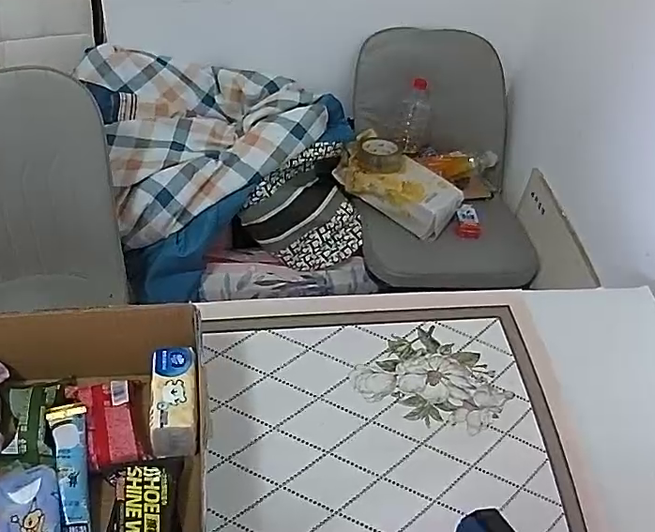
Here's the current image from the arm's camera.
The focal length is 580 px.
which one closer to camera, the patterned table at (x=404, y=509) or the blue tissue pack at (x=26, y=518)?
the blue tissue pack
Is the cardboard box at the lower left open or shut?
Open at the top
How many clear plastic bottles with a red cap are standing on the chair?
There is one clear plastic bottle with a red cap on the chair.
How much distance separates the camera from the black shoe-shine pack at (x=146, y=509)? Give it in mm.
469 mm
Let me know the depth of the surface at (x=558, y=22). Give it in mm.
1122 mm
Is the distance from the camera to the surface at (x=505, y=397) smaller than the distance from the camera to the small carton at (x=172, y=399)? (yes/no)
no
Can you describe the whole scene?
A table with a diamond-patterned, floral top stands in front of two grey chairs in a white-walled room. A cardboard box of packaged goods is at the lower left, and a heap of bedding and fabric lies between the chairs. The chair on the right holds a bottle, a roll of tape and other small items.
